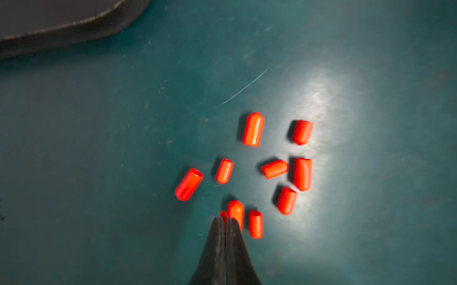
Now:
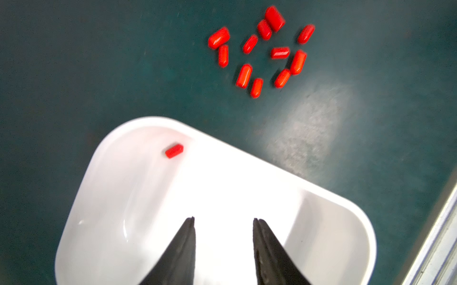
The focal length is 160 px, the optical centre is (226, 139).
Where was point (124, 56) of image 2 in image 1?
[69, 244]
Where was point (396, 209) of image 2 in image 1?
out of view
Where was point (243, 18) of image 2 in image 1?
[212, 138]
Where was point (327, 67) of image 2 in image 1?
[342, 157]
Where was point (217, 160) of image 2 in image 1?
out of view
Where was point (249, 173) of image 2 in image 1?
out of view
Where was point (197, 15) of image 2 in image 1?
[148, 157]
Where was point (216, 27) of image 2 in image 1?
[179, 163]
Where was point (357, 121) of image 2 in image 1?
[399, 209]
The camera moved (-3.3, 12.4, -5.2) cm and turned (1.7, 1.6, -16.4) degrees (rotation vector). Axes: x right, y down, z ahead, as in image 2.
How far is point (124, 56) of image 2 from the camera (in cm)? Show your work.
Same point in image 1: (69, 244)
Lens distortion: small, but non-square pixels can throw off triangulation
Depth by eye ≈ 16.8 cm
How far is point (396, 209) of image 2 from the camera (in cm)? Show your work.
Same point in image 1: out of view, so can't triangulate
Depth by eye ≈ 20.8 cm
